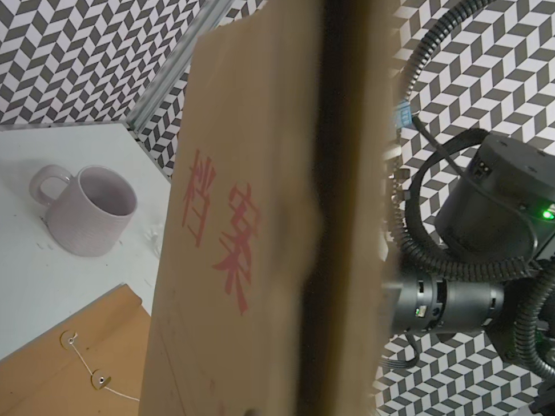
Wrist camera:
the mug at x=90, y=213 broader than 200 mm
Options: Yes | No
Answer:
No
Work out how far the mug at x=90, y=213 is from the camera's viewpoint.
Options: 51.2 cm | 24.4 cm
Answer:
51.2 cm
